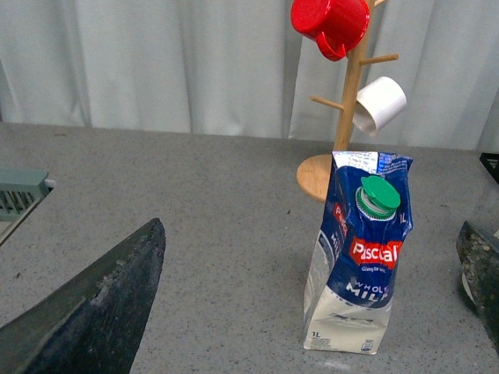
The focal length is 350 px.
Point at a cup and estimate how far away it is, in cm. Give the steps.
Location: (380, 100)
Edge pixels: (355, 125), (397, 84)
Span in pixels = sqrt((397 - 355)^2 + (125 - 84)^2) = 59 px
Physical span ≈ 8.7 cm
Depth = focal length * physical span / span in pixels = 350 * 8.7 / 59 = 51.6 cm
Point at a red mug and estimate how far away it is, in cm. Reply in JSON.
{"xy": [327, 15], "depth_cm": 38.7}
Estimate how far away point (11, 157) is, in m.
0.61
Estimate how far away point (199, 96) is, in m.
0.68
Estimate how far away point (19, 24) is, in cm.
60.4
